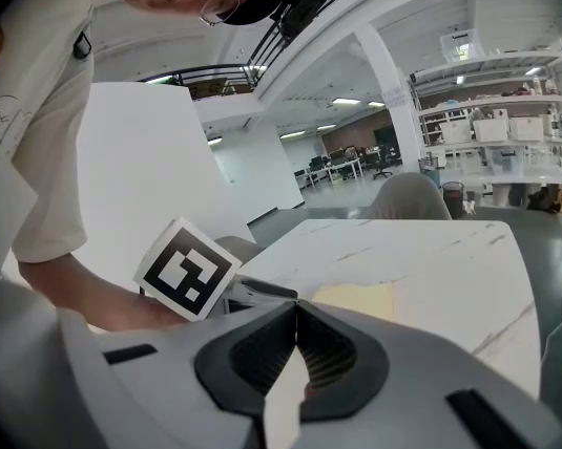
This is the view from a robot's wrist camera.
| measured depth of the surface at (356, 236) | 16.8 inches. |
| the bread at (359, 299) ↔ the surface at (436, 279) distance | 5.5 inches. |
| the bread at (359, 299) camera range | 9.7 inches. |
